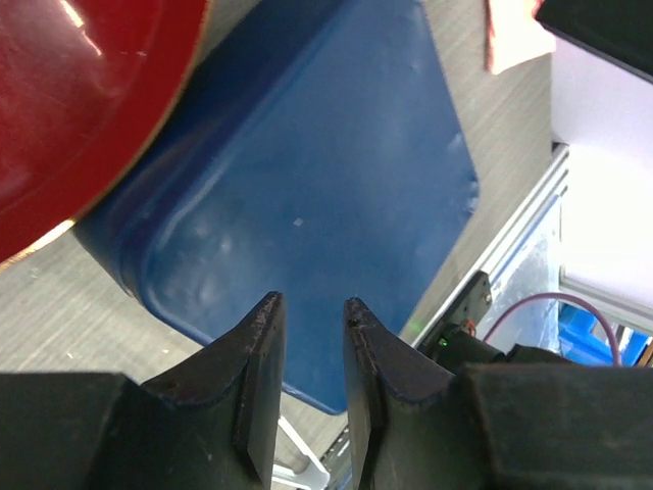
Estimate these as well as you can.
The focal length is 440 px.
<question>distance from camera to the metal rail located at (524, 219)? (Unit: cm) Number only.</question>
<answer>55.8</answer>
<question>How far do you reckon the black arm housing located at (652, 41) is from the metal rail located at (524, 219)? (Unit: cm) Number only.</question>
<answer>45.9</answer>
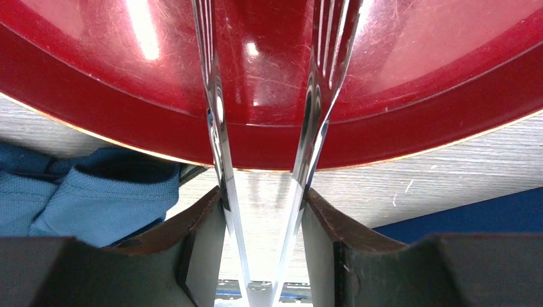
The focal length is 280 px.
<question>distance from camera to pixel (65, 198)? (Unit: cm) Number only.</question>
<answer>16.5</answer>
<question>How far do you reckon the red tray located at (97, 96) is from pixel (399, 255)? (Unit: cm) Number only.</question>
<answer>14.1</answer>
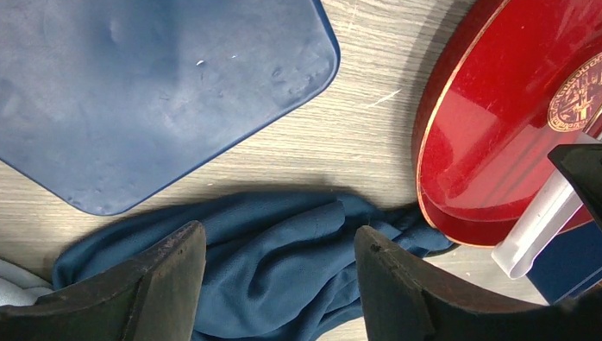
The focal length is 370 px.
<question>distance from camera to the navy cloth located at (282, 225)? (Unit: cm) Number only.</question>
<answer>25.2</answer>
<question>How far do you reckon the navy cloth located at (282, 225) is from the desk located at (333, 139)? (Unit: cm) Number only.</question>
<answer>6.8</answer>
